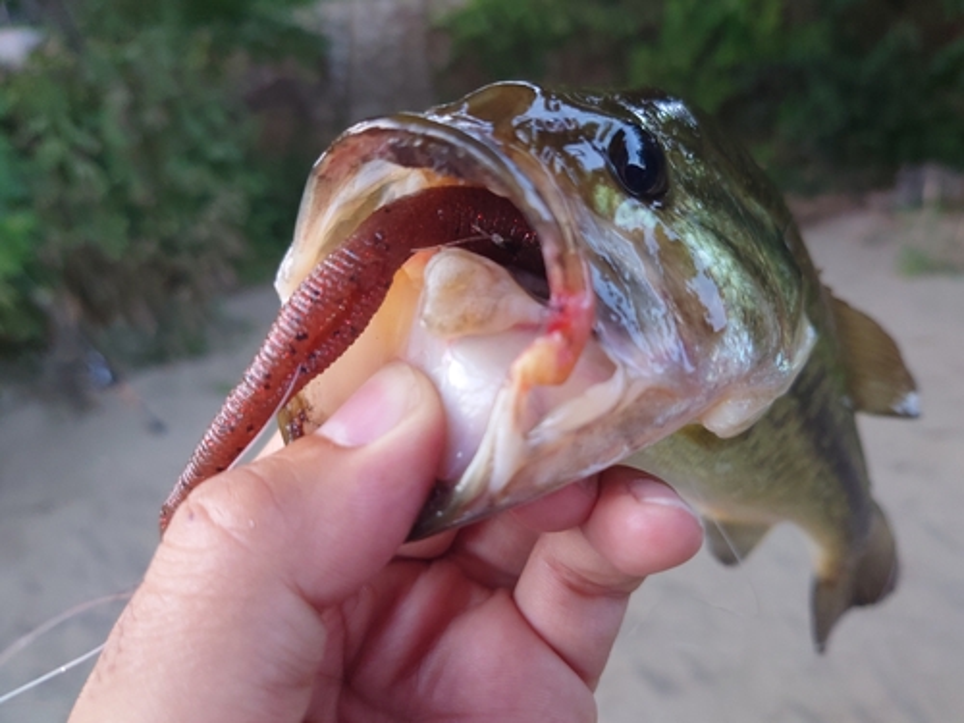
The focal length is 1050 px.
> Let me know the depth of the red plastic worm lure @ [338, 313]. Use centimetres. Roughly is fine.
19
